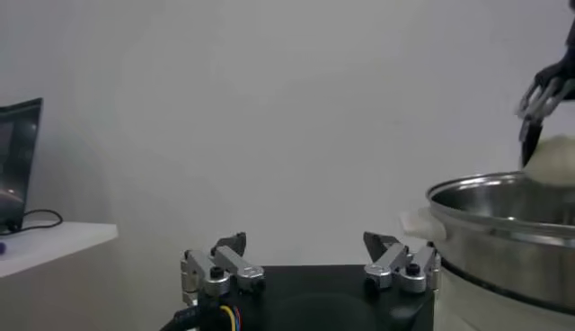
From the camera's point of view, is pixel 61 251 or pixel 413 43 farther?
pixel 413 43

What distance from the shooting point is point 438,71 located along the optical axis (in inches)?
23.48

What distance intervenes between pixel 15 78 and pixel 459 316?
1.02 m

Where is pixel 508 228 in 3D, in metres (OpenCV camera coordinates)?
(0.186, 0.048, 0.248)

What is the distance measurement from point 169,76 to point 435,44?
0.57 m

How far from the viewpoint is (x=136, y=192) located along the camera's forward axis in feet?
2.36

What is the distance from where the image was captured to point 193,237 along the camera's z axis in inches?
28.20

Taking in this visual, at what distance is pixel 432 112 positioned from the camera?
1.998 ft

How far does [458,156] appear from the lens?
0.61m

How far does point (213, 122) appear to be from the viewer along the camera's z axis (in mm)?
671

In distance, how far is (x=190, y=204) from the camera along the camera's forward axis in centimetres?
70.5

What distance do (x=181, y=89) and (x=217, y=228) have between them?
12.99 inches

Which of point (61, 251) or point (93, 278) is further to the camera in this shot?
point (93, 278)

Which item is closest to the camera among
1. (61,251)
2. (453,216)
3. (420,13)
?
(453,216)

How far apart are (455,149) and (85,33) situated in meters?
0.87

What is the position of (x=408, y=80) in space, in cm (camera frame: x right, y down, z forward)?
(24.8, -18.4, 60.6)

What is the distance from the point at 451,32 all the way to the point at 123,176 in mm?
792

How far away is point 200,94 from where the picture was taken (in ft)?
2.19

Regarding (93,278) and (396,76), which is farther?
(93,278)

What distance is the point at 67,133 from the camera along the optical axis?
723 millimetres

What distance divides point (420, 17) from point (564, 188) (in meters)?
0.40

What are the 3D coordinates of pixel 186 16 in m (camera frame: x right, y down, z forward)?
(-0.223, -0.338, 0.650)

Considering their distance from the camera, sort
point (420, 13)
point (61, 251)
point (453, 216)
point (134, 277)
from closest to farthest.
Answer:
1. point (453, 216)
2. point (61, 251)
3. point (420, 13)
4. point (134, 277)
